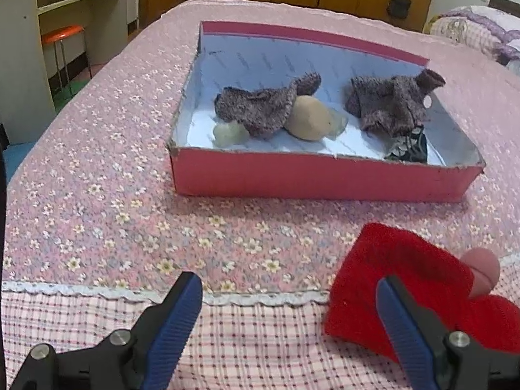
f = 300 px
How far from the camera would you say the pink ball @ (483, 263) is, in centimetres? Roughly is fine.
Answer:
Estimated at 19 cm.
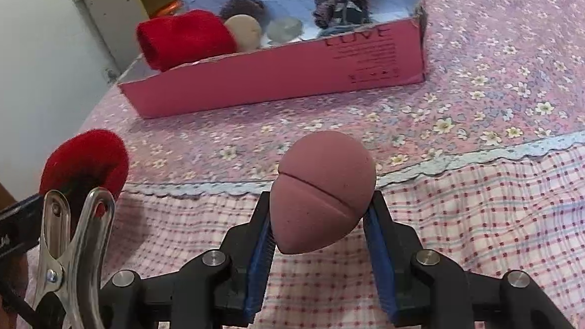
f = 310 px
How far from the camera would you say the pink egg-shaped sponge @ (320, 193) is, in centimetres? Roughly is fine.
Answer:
Estimated at 10 cm.
